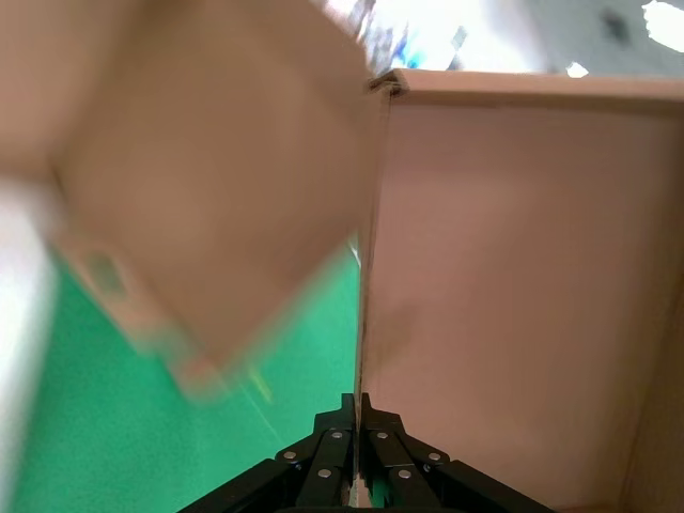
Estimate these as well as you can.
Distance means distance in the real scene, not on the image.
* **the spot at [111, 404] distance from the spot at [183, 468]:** 7.2 centimetres
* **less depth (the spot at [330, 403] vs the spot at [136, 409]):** the spot at [136, 409]
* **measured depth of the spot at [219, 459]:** 34.0 centimetres
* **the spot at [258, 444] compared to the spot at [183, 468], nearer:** the spot at [183, 468]
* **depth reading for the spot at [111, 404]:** 30.5 centimetres
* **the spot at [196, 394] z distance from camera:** 36.0 centimetres
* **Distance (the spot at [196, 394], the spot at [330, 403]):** 16.7 centimetres
